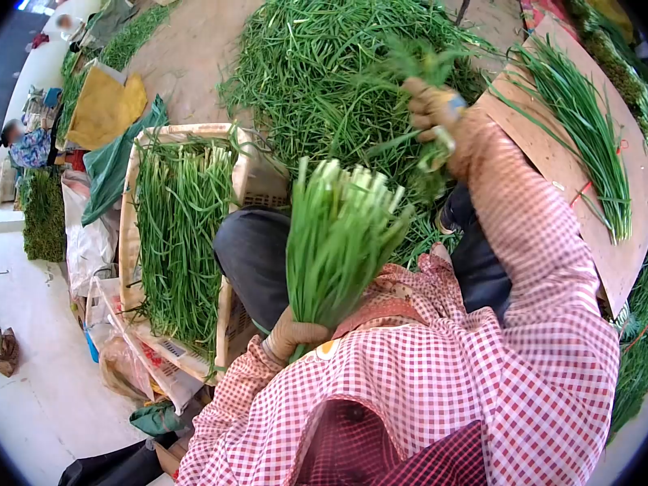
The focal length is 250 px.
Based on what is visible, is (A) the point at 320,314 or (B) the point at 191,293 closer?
(A) the point at 320,314

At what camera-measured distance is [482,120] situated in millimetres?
220

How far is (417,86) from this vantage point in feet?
0.820

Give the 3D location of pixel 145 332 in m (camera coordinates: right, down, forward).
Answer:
(-0.599, 0.305, 0.638)

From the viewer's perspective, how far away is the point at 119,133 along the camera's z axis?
1036 millimetres

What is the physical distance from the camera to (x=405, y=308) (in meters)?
0.312

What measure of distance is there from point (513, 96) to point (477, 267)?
1.010ft

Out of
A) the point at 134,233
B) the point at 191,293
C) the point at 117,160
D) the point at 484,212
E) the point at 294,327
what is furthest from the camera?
the point at 117,160

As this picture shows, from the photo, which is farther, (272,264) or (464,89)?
(464,89)

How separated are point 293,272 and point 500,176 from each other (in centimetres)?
29.4

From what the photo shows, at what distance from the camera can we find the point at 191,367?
22.92 inches

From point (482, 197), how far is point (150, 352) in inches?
42.02

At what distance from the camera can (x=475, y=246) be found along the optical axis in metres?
0.361

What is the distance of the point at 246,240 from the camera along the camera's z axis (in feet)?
1.318

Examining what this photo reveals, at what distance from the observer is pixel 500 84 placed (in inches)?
11.00

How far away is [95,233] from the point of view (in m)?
0.983

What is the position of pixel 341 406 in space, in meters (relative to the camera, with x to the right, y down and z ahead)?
(0.015, 0.138, 0.177)

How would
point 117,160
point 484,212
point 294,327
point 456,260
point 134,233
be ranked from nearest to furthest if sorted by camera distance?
1. point 484,212
2. point 294,327
3. point 456,260
4. point 134,233
5. point 117,160

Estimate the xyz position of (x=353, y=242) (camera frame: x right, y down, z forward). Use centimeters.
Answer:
(3.6, 0.0, 30.3)

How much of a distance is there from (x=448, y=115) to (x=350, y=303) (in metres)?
0.271

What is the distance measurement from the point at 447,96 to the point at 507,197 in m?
0.137

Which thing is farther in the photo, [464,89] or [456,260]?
[464,89]

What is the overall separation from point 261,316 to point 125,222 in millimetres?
604
